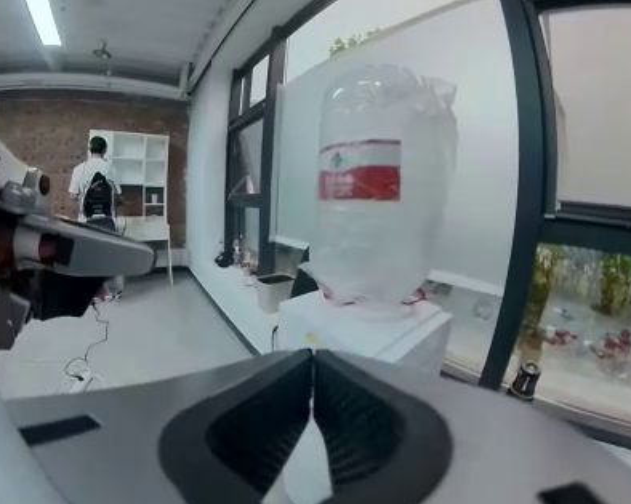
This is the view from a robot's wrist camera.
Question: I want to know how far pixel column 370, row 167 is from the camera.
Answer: It's 36.5 cm away.

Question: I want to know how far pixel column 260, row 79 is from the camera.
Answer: It's 199.4 cm away.

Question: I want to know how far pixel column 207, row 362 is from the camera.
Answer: It's 149.7 cm away.

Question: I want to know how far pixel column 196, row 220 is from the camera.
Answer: It's 271.8 cm away.

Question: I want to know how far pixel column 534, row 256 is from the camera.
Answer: It's 58.5 cm away.

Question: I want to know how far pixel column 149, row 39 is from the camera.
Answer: It's 174.7 cm away.

